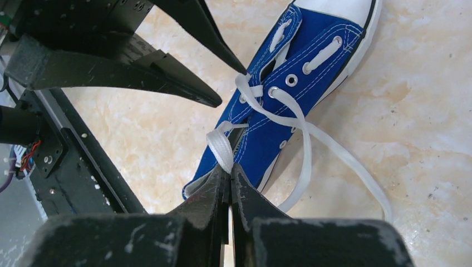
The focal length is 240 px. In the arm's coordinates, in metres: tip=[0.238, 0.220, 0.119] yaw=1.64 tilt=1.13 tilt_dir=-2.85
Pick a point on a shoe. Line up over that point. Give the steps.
Shoe: at (310, 53)
Where the gripper would land: (266, 174)
Offset right in the image ≈ 0.048 m
Offset up in the image ≈ 0.092 m
Image right, in the arm's axes = (cos(yaw), sin(yaw)) = (cos(1.64), sin(1.64)) = (-0.069, 0.998)
Image up, in the arm's axes = (-sin(yaw), cos(yaw)) = (-0.998, -0.069)
Move = offset right × image right + offset up × image up = 0.048 × (-0.069, 0.998) + 0.092 × (-0.998, -0.069) = (-0.095, 0.042) m
New position = tip + move = (0.238, 0.220) + (-0.095, 0.042) = (0.143, 0.262) m
Distance to move = √((-0.095)² + 0.042²) = 0.104 m
Lined up before the move (within 0.02 m)? 0.104 ≥ 0.02, so no
